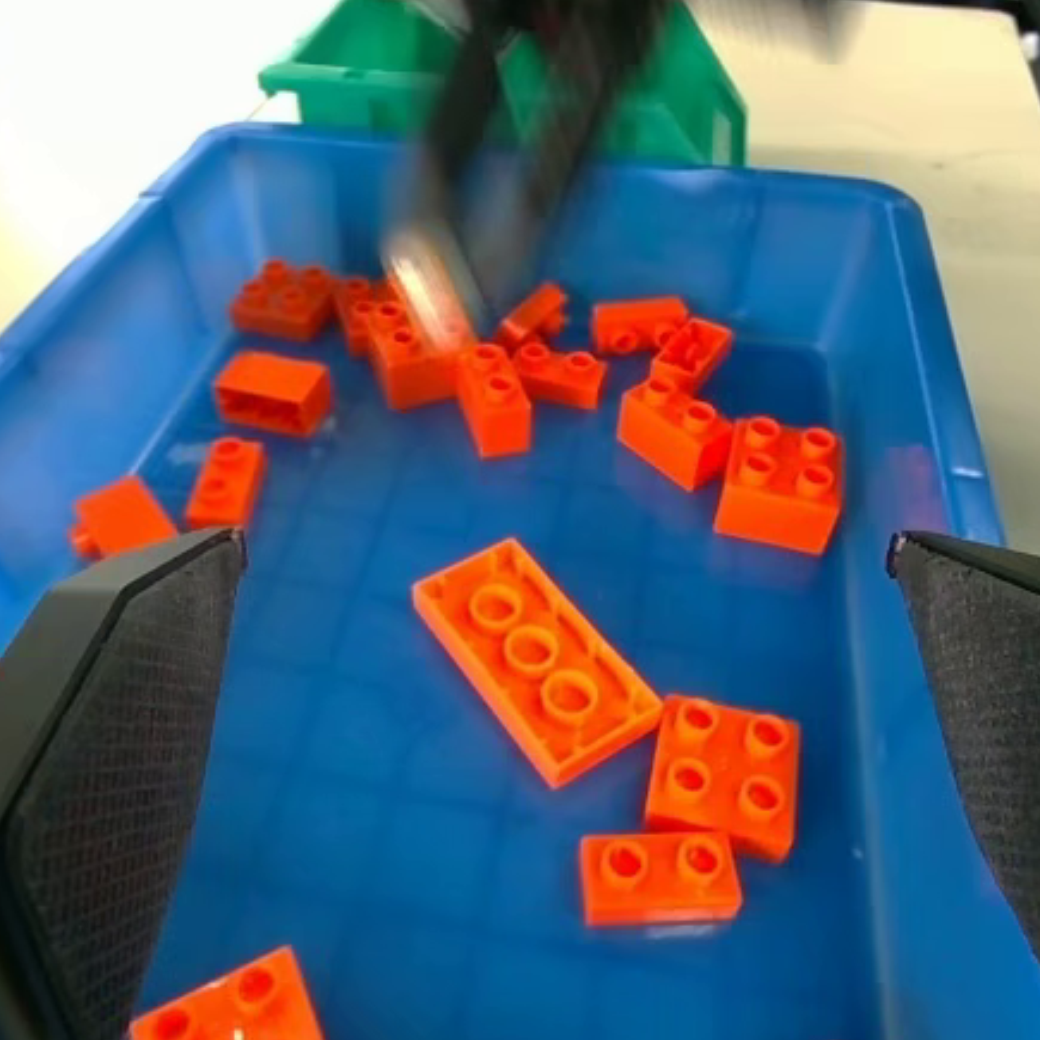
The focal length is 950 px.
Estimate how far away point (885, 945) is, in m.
0.182
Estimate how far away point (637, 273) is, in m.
0.320
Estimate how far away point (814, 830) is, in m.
0.200
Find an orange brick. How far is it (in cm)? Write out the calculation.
Pixel: (560, 689)
Endpoints: (467, 560), (611, 754)
Apparent size = sqrt((611 - 467)^2 + (754 - 560)^2) = 242 px
True size ≈ 6.0 cm
Distance = focal length * true size / apparent size = 950 * 6.0 / 242 = 23.6 cm
